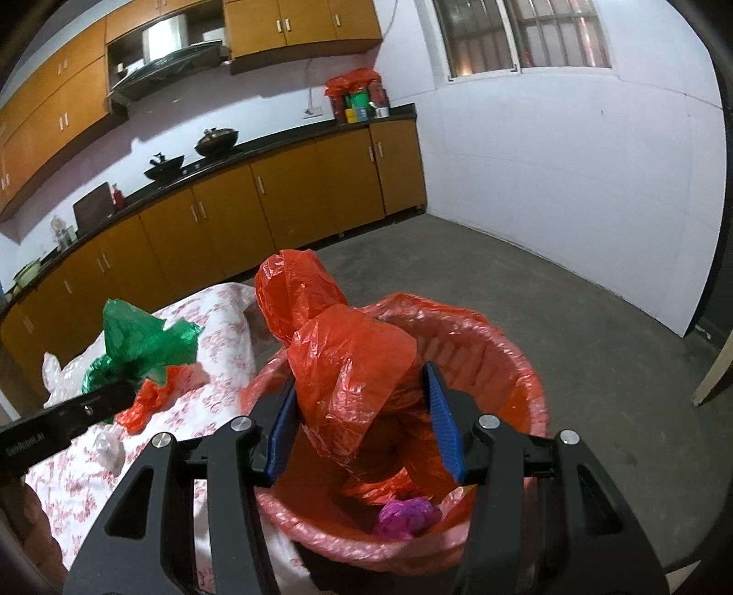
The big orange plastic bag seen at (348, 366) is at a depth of ninety-two millimetres.
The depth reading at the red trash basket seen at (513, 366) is two hundred thirty-six millimetres.
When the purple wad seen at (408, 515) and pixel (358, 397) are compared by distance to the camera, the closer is pixel (358, 397).
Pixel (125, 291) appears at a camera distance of one thousand three hundred twenty-four millimetres.
